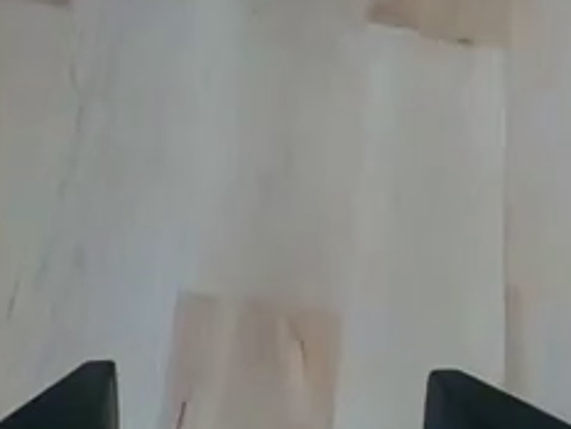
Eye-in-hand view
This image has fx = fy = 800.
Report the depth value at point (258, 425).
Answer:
19.4 centimeters
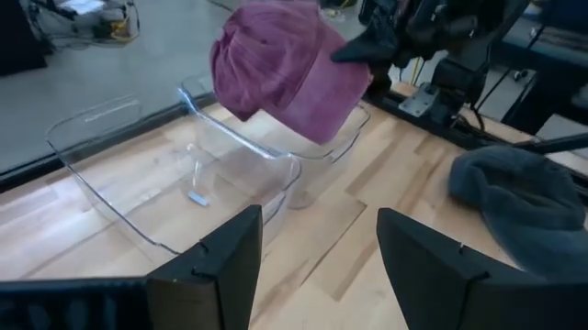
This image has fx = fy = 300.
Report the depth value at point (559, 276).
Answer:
37.7 centimeters
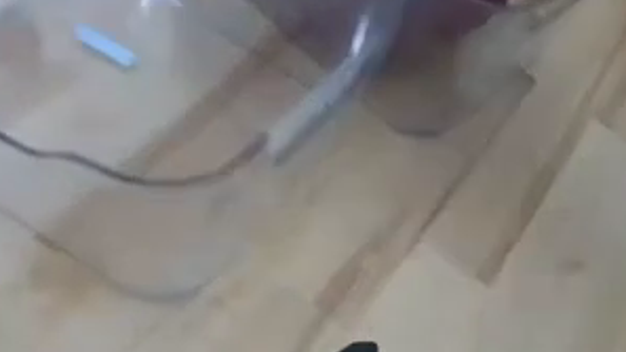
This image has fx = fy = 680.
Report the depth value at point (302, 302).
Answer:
31.4 centimeters
